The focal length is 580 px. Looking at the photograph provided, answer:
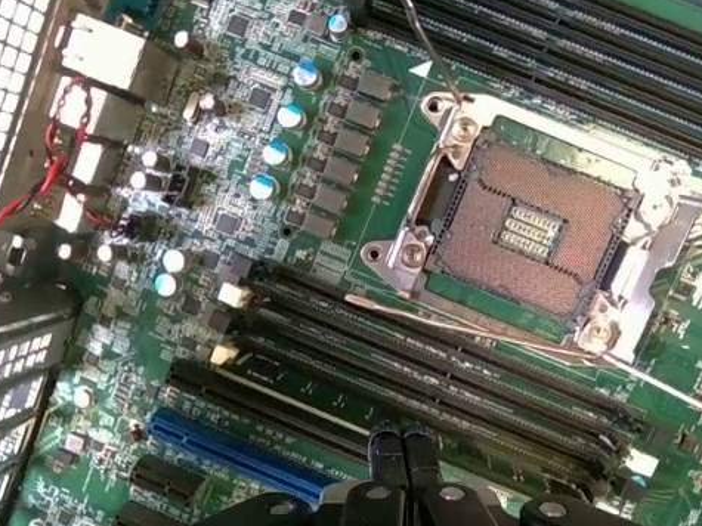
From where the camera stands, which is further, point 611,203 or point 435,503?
point 611,203

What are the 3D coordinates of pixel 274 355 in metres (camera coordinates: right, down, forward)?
(-0.028, 0.034, 0.211)

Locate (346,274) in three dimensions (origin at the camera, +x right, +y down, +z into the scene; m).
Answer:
(-0.002, 0.004, 0.210)

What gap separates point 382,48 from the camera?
204 millimetres

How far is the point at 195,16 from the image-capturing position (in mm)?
209

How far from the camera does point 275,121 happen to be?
0.685 feet

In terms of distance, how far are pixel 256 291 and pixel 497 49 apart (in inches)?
4.65

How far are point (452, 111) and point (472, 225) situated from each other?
0.129ft

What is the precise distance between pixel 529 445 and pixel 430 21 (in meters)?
0.15

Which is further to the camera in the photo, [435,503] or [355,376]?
[355,376]

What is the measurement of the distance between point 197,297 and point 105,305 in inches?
1.42

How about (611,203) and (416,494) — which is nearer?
(416,494)

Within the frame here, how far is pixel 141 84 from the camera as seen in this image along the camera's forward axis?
0.627ft

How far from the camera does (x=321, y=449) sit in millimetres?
216

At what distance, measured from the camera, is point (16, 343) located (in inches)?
7.40

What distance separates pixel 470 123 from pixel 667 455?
0.452 ft

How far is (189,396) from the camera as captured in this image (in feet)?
0.72

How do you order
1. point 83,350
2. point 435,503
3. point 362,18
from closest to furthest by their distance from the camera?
point 435,503 < point 362,18 < point 83,350

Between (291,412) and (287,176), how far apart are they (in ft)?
0.28

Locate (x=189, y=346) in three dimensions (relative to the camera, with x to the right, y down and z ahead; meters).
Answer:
(-0.060, 0.031, 0.218)

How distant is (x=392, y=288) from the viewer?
209 mm

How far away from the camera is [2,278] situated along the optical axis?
0.20 meters

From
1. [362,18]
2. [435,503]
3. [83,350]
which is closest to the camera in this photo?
[435,503]
